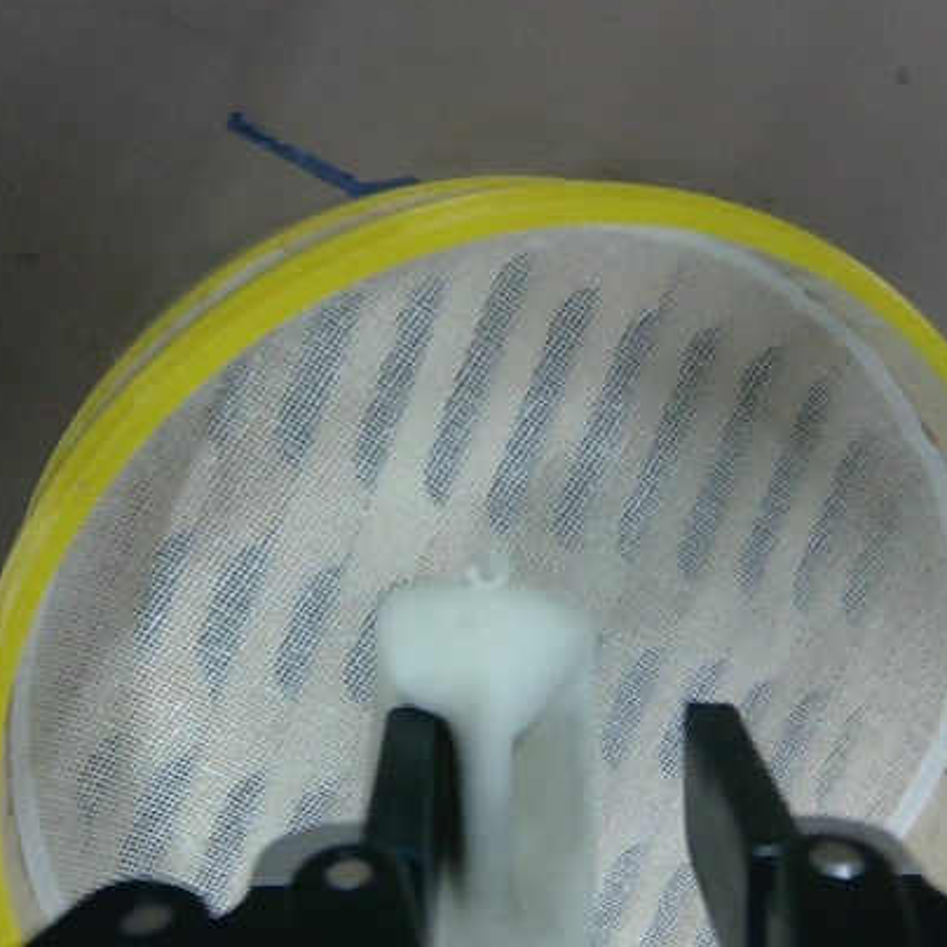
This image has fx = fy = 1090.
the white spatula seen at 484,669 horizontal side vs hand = Left
